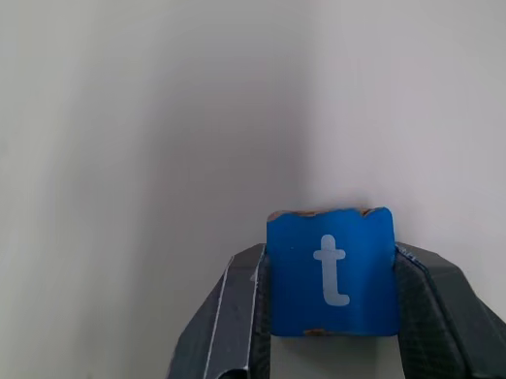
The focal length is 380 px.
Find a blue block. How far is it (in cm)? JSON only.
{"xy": [332, 257], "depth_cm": 9.4}
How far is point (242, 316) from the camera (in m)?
0.068
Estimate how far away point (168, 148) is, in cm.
11.9
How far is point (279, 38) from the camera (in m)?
0.123
